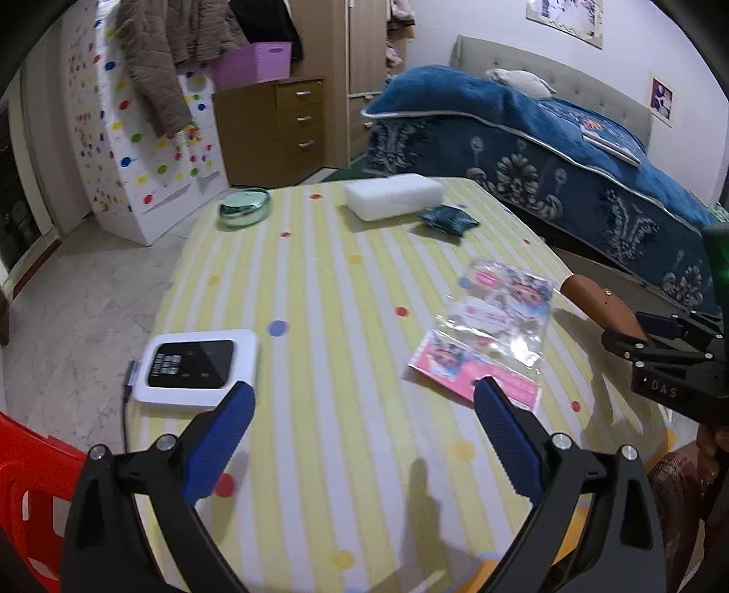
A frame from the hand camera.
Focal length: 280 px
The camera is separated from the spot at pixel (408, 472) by 5.3 in.
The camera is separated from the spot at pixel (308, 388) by 6.7 in.
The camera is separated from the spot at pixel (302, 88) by 40.6 in.
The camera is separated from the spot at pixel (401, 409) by 6.3 in.
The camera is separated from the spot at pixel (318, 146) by 54.0 in.
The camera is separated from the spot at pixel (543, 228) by 20.9 in.
